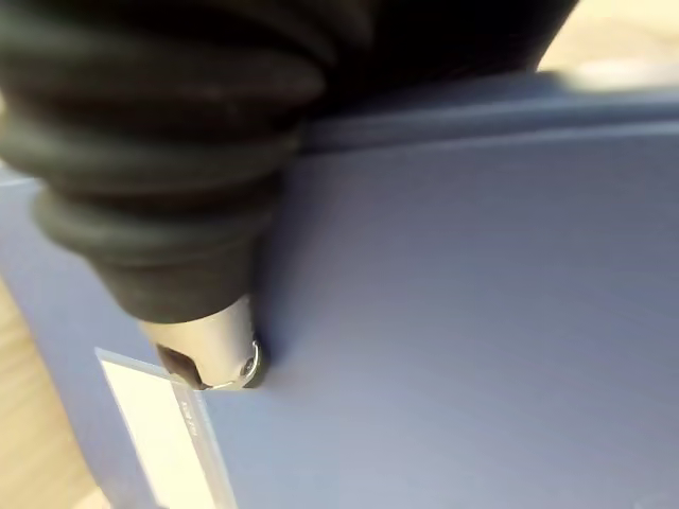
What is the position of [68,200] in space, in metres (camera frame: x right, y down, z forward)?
(-0.050, -0.014, 0.067)

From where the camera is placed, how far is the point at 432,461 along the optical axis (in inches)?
4.19

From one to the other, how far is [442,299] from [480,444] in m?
0.046

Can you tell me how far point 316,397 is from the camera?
119 millimetres

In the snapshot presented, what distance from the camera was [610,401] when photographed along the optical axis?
0.075 metres

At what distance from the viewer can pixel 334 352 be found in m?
0.107

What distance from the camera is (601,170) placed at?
0.201 ft

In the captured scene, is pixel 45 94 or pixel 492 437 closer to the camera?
pixel 45 94

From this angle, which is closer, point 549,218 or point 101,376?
point 549,218

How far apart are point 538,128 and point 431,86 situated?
23mm

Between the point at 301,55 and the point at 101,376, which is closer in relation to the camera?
the point at 301,55

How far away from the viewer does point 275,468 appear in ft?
0.476

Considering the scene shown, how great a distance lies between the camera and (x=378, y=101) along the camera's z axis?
0.238 feet

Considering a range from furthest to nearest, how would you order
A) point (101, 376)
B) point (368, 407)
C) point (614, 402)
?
point (101, 376) > point (368, 407) > point (614, 402)

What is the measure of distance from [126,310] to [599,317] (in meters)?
0.109

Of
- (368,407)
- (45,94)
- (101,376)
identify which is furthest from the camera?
(101,376)

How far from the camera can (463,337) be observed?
87 millimetres

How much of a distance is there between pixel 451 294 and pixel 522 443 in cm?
4.5

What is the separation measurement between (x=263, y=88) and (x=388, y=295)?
0.058m

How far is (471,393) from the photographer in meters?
0.092

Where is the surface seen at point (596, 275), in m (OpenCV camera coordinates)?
(0.055, 0.001, 0.067)

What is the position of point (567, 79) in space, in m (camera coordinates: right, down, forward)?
(0.044, -0.035, 0.061)

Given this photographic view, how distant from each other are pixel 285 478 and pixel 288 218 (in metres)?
0.117
